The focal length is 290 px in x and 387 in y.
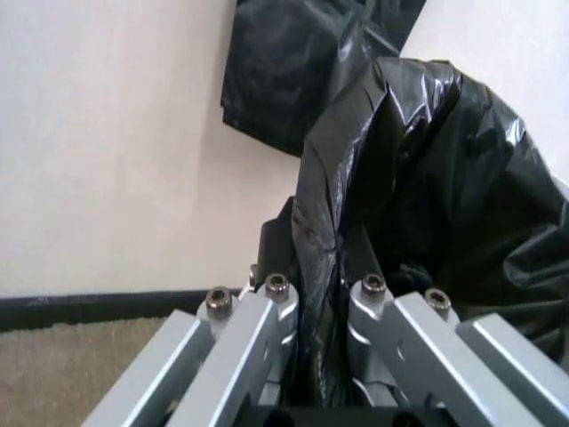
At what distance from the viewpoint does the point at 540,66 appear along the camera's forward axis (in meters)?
0.626

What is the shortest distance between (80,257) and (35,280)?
67 mm

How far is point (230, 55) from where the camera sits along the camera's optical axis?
1.025ft

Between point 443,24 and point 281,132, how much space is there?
346mm

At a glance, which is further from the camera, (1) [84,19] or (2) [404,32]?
(2) [404,32]

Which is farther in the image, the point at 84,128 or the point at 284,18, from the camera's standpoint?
the point at 84,128

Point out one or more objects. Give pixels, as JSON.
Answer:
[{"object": "bag", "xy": [418, 177]}]

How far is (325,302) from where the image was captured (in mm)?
95

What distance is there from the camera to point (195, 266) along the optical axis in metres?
0.534

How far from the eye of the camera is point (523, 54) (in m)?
0.586

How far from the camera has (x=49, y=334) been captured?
0.461 m

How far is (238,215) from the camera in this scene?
1.683 ft

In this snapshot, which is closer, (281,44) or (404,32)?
(281,44)

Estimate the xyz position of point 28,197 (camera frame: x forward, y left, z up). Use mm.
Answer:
(364, 328, 18)

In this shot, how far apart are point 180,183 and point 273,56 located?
0.708 feet

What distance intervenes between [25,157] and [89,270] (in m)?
0.162

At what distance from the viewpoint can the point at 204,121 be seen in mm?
404

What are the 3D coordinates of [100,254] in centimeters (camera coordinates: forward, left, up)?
(44.7, 28.7, -4.6)
